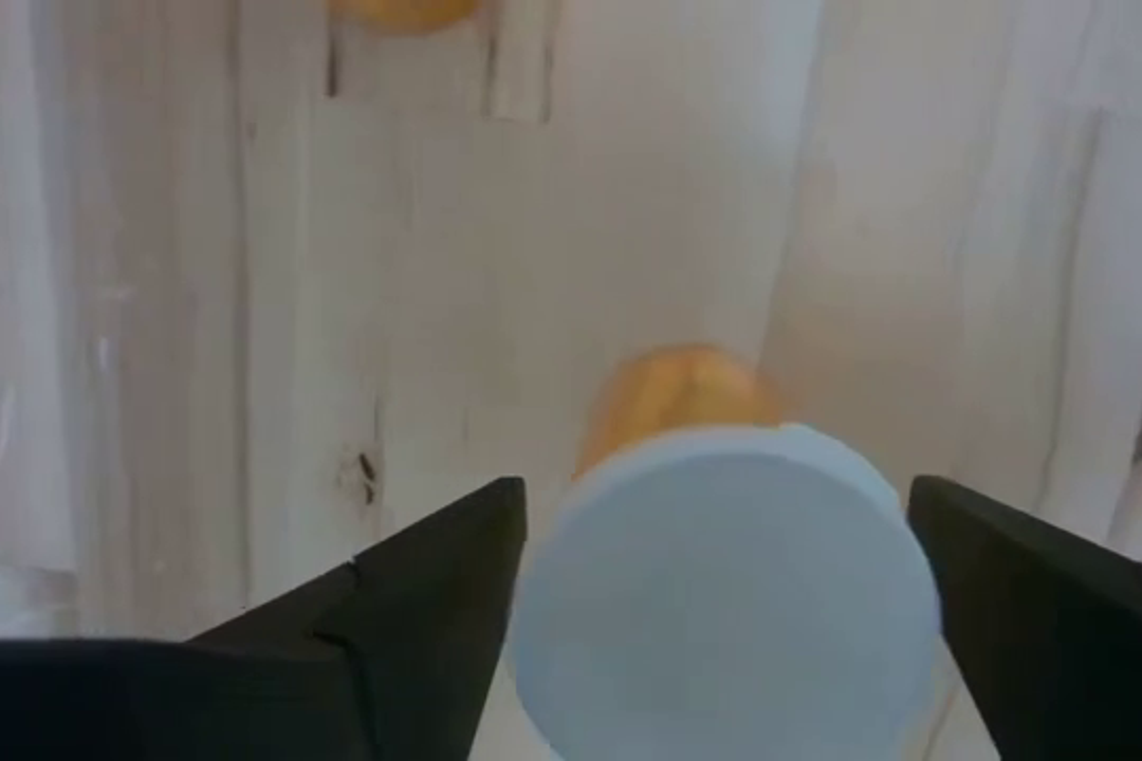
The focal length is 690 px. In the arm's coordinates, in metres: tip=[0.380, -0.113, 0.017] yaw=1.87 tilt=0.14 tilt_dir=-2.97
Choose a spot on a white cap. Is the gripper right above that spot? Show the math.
White cap: pixel (724, 622)
Going straight down, the gripper lands at: (717, 501)
Error right in the image ≈ -0.004 m
Error up in the image ≈ 0.004 m
Image right, in the arm's axes = (cos(yaw), sin(yaw)) = (cos(1.87), sin(1.87)) = (-0.295, 0.956)
Image up, in the arm's axes = (-sin(yaw), cos(yaw)) = (-0.956, -0.295)
Move = error right × image right + error up × image up = -0.004 × (-0.295, 0.956) + 0.004 × (-0.956, -0.295) = (-0.003, -0.005) m
Target = tip + move = (0.380, -0.113) + (-0.003, -0.005) = (0.377, -0.118) m
Length of the move = √((-0.003)² + (-0.005)²) = 0.006 m
Lined up (within 0.02 m)? 0.006 < 0.02, so yes
